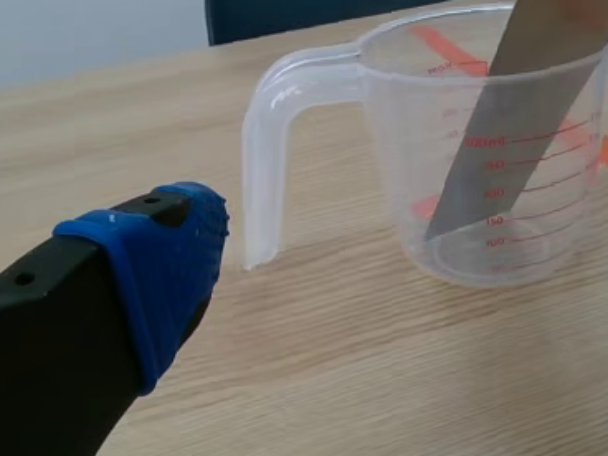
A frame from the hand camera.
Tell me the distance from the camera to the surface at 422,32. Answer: About 25.7 centimeters
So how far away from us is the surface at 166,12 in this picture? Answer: About 134.6 centimeters
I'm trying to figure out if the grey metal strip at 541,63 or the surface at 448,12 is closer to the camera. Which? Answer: The grey metal strip at 541,63
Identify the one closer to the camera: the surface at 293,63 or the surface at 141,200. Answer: The surface at 141,200
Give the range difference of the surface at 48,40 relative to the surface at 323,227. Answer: About 97.9 centimeters
